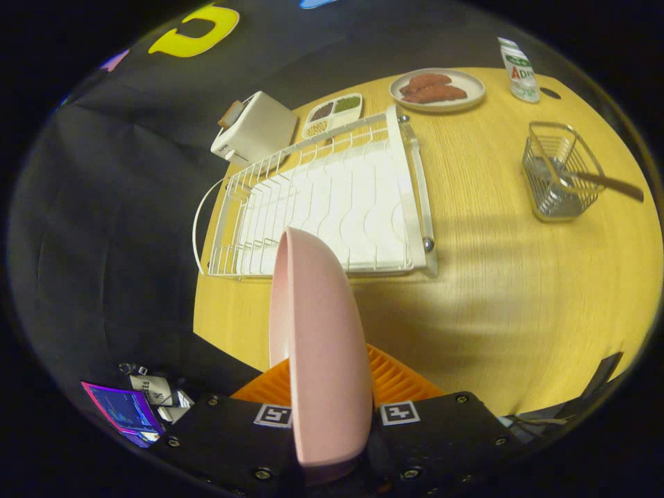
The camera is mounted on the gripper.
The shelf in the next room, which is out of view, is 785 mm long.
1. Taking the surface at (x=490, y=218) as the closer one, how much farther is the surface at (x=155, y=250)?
Behind the surface at (x=490, y=218), at a greater camera distance, sits the surface at (x=155, y=250), by 19.7 inches.
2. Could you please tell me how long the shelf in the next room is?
The shelf in the next room is 785 mm long.
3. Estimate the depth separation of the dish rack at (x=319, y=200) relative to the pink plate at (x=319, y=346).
The front-to-back separation from the pink plate at (x=319, y=346) back to the dish rack at (x=319, y=200) is 12.3 inches.
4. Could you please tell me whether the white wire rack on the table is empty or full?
The white wire rack is empty.
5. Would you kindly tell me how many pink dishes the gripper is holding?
One pink dish
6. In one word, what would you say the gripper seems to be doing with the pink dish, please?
Racking
